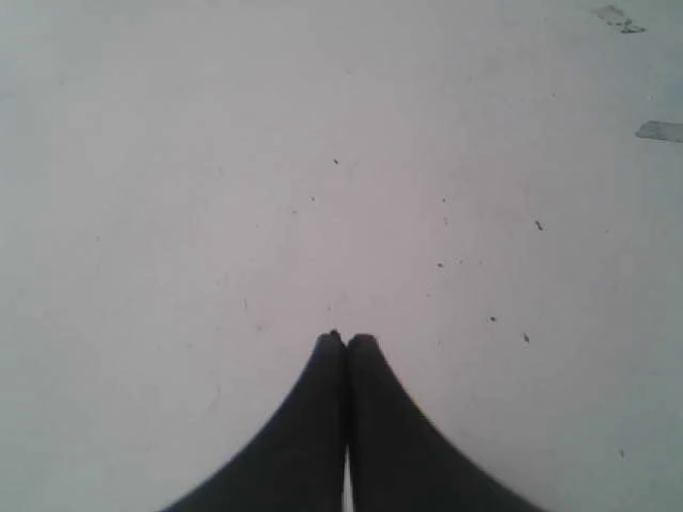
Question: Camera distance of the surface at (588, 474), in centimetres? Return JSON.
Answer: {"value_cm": 20.7}

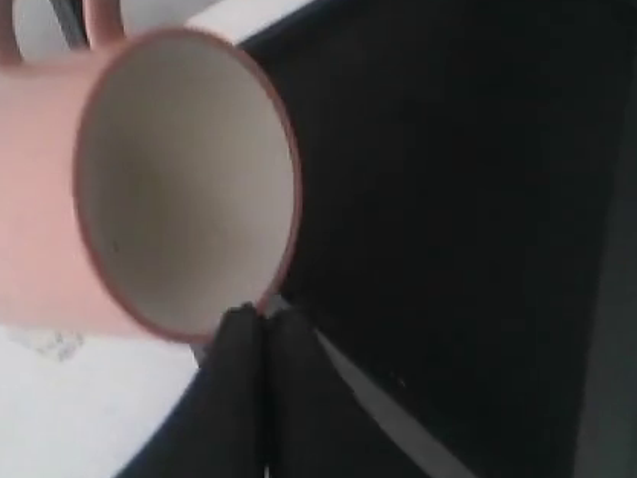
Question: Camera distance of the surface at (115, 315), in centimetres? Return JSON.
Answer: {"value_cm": 17.8}

